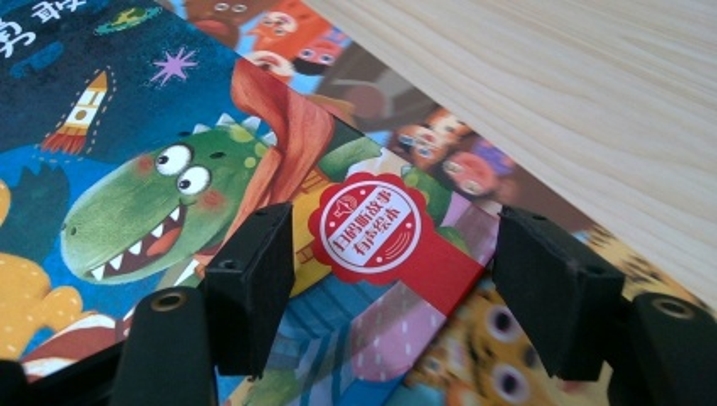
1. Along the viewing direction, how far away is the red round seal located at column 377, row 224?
10.2 centimeters
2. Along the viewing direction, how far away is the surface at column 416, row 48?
20.2 centimeters
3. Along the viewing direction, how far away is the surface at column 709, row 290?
12.7 centimeters
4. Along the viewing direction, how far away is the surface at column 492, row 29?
20.2 centimeters
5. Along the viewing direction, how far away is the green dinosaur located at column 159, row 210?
10.7 centimeters
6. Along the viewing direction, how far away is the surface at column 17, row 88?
15.1 centimeters
